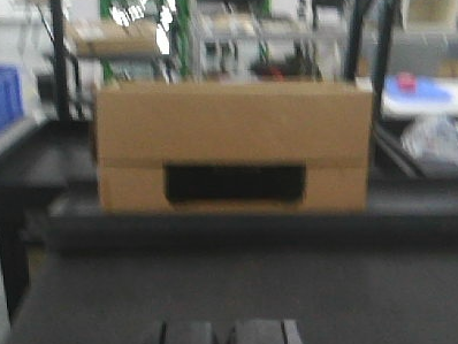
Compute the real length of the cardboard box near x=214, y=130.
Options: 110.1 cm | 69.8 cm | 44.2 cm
44.2 cm
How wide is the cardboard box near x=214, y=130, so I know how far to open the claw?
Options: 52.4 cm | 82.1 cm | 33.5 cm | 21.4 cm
21.4 cm
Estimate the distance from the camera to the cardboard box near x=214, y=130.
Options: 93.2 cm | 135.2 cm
93.2 cm
